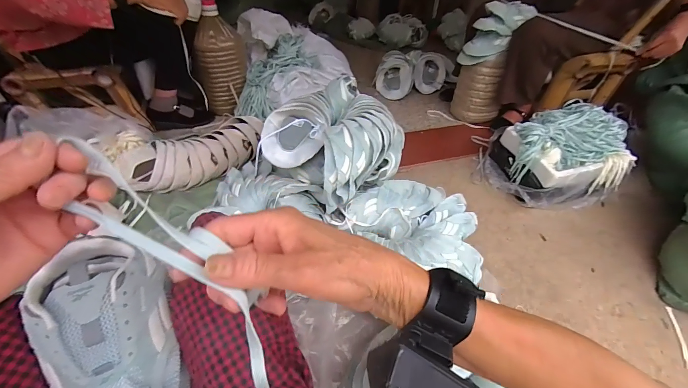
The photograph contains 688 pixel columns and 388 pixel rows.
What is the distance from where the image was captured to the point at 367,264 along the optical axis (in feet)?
0.610

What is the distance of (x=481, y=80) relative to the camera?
3.893ft

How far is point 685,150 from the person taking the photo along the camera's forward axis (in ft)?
3.209

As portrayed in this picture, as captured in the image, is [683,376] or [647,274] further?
[647,274]

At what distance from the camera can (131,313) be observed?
30.5cm

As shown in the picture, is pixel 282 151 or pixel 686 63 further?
pixel 686 63

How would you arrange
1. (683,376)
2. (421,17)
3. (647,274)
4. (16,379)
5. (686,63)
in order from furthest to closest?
(421,17), (686,63), (647,274), (683,376), (16,379)

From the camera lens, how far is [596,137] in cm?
97.0

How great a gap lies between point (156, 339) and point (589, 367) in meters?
0.392

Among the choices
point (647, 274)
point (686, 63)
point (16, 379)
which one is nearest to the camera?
point (16, 379)

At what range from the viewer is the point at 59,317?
0.284 m

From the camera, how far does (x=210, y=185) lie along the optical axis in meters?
0.954

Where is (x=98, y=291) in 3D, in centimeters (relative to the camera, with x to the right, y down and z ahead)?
(-25.2, 9.9, 30.0)

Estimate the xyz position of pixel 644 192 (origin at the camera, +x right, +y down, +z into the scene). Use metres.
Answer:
(1.177, -0.007, 1.142)

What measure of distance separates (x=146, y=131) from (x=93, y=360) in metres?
0.888

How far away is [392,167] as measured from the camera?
2.794 ft

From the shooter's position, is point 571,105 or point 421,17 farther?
point 421,17

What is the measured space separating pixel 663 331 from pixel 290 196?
3.462 ft

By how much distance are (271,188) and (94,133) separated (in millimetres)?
670

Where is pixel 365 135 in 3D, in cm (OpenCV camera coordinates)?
(5.4, -14.8, 73.5)

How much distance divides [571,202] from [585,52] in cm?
56.2

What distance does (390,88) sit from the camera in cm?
149.1

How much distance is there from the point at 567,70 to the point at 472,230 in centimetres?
81.6
